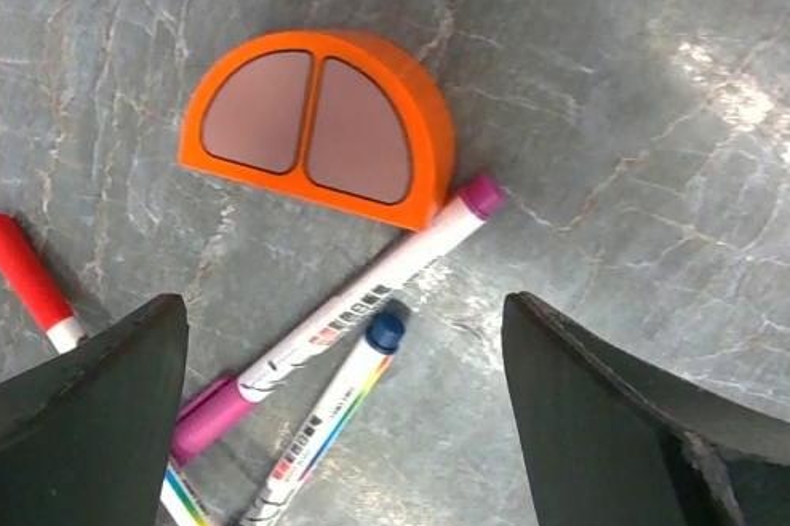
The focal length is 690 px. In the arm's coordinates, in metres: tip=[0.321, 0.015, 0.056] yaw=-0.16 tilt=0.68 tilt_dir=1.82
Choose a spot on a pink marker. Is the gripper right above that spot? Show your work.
Pink marker: at (351, 309)
Where the gripper would land: (391, 257)
Gap right in the picture ≈ -0.011 m
Gap up in the picture ≈ -0.017 m
Picture right, in the arm's axes = (cos(yaw), sin(yaw)) = (cos(-0.16), sin(-0.16)) = (0.987, -0.159)
Picture up, in the arm's axes = (-sin(yaw), cos(yaw)) = (0.159, 0.987)
Move = gap right · picture right + gap up · picture up = -0.011 · (0.987, -0.159) + (-0.017) · (0.159, 0.987) = (-0.014, -0.015) m
Target = tip + move = (0.321, 0.015) + (-0.014, -0.015) = (0.307, 0.000) m
Length of the move = √((-0.014)² + (-0.015)²) = 0.021 m
Lined up (within 0.02 m)? 0.021 ≥ 0.02, so no
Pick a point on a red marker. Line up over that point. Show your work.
Red marker: at (29, 275)
Where the gripper would land: (391, 257)
Gap right in the picture ≈ -0.120 m
Gap up in the picture ≈ -0.018 m
Picture right, in the arm's axes = (cos(yaw), sin(yaw)) = (cos(-0.16), sin(-0.16)) = (0.987, -0.159)
Picture up, in the arm's axes = (-sin(yaw), cos(yaw)) = (0.159, 0.987)
Move = gap right · picture right + gap up · picture up = -0.120 · (0.987, -0.159) + (-0.018) · (0.159, 0.987) = (-0.121, 0.001) m
Target = tip + move = (0.321, 0.015) + (-0.121, 0.001) = (0.200, 0.016) m
Length of the move = √((-0.121)² + 0.001²) = 0.121 m
Lined up to begin with (within 0.02 m)? 0.121 ≥ 0.02, so no
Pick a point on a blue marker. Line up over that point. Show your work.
Blue marker: at (317, 437)
Where the gripper would land: (391, 257)
Gap right in the picture ≈ -0.022 m
Gap up in the picture ≈ -0.060 m
Picture right, in the arm's axes = (cos(yaw), sin(yaw)) = (cos(-0.16), sin(-0.16)) = (0.987, -0.159)
Picture up, in the arm's axes = (-sin(yaw), cos(yaw)) = (0.159, 0.987)
Move = gap right · picture right + gap up · picture up = -0.022 · (0.987, -0.159) + (-0.060) · (0.159, 0.987) = (-0.031, -0.056) m
Target = tip + move = (0.321, 0.015) + (-0.031, -0.056) = (0.290, -0.041) m
Length of the move = √((-0.031)² + (-0.056)²) = 0.064 m
Lined up to begin with (within 0.02 m)? 0.064 ≥ 0.02, so no
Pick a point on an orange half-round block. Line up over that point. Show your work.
Orange half-round block: at (317, 127)
Where the gripper would land: (391, 257)
Gap right in the picture ≈ -0.012 m
Gap up in the picture ≈ 0.037 m
Picture right, in the arm's axes = (cos(yaw), sin(yaw)) = (cos(-0.16), sin(-0.16)) = (0.987, -0.159)
Picture up, in the arm's axes = (-sin(yaw), cos(yaw)) = (0.159, 0.987)
Move = gap right · picture right + gap up · picture up = -0.012 · (0.987, -0.159) + 0.037 · (0.159, 0.987) = (-0.006, 0.038) m
Target = tip + move = (0.321, 0.015) + (-0.006, 0.038) = (0.315, 0.053) m
Length of the move = √((-0.006)² + 0.038²) = 0.038 m
Lined up to begin with (within 0.02 m)? 0.038 ≥ 0.02, so no
